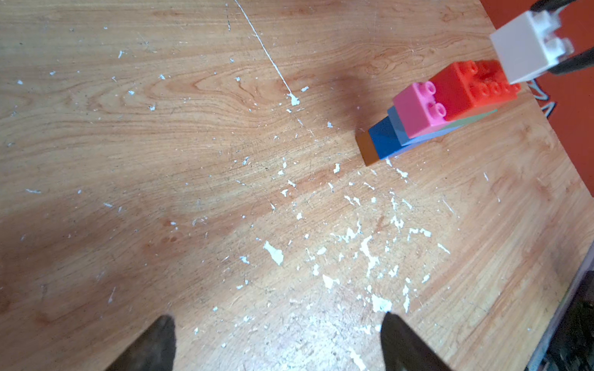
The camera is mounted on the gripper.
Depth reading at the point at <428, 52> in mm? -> approx. 407 mm
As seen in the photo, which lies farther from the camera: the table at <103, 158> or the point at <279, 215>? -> the point at <279, 215>
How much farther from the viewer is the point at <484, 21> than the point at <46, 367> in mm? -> approx. 418 mm
